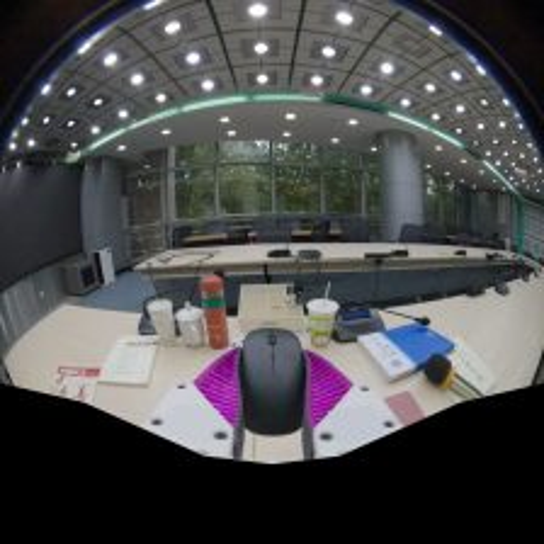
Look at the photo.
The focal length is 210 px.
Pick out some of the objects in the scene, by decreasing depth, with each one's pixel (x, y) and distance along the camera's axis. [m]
- beige box: [261, 304], 0.752 m
- white ceramic mug: [190, 319], 0.582 m
- white paper cup: [161, 312], 0.574 m
- red thermos bottle: [212, 287], 0.572 m
- white paper cup: [321, 312], 0.566 m
- white paper booklet: [132, 360], 0.495 m
- blue white book: [397, 353], 0.493 m

